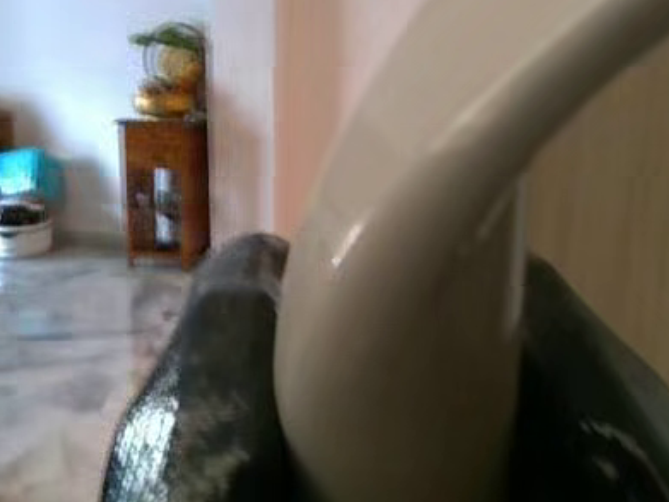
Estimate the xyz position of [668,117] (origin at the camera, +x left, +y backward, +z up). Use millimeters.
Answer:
(-381, -817, 153)

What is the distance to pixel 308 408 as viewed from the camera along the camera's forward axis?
0.200 ft

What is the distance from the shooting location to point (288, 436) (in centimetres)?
6.2

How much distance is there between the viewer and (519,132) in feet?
0.234

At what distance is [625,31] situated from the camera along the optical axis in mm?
67

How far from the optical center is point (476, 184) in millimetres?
72

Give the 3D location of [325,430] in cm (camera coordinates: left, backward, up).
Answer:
(0.1, -6.1, -1.6)

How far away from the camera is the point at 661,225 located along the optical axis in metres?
0.844

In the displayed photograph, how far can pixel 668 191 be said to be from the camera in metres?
0.833

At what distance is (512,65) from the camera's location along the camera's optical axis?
7.1 centimetres

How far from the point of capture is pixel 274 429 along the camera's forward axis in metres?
0.062
